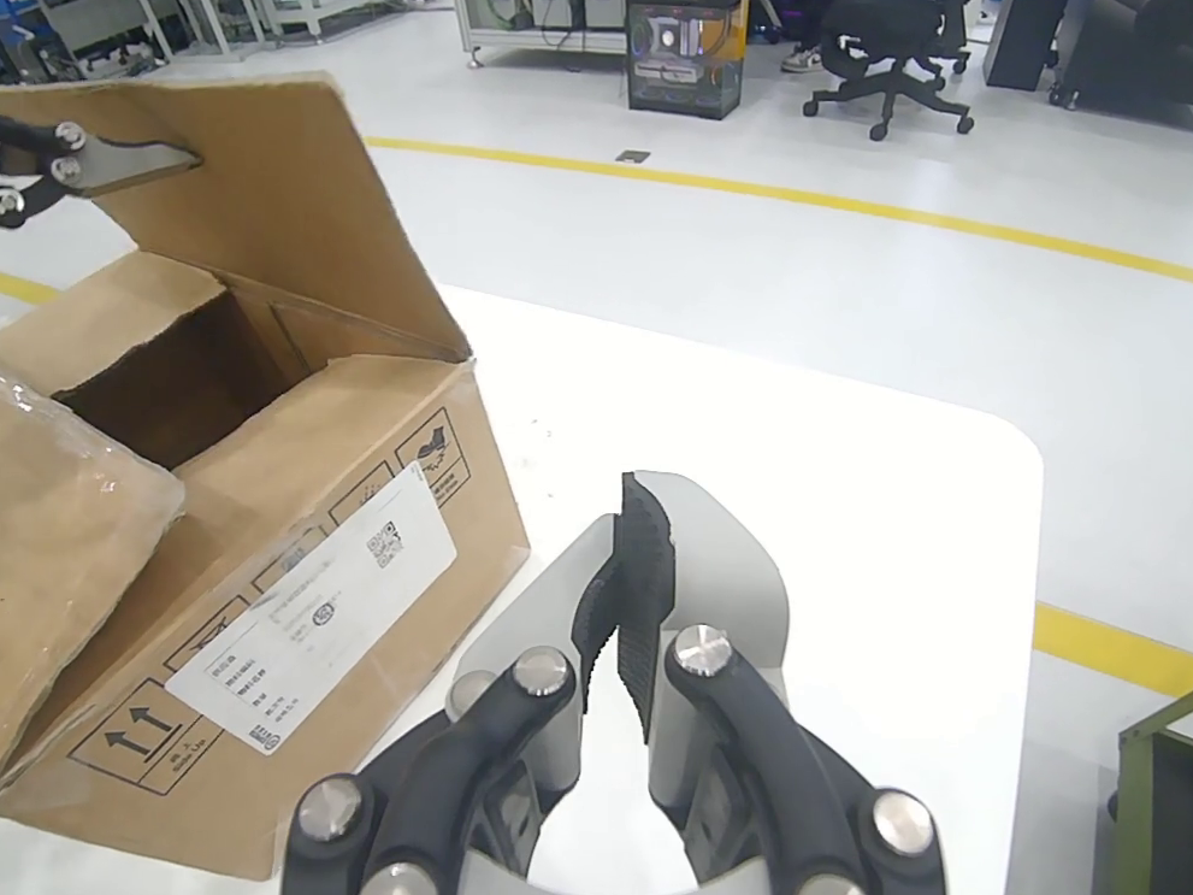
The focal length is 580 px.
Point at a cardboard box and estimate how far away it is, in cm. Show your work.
Position in the image: (224, 459)
Edge pixels: (203, 86), (203, 866)
Size in the image = 866 − 86 = 780 px
Actual size ≈ 31.5 cm
Depth = focal length × actual size / size in the image = 580 × 31.5 / 780 = 23.4 cm
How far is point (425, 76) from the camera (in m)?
3.09
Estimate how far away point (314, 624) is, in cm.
25.1
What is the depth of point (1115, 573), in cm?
102.7
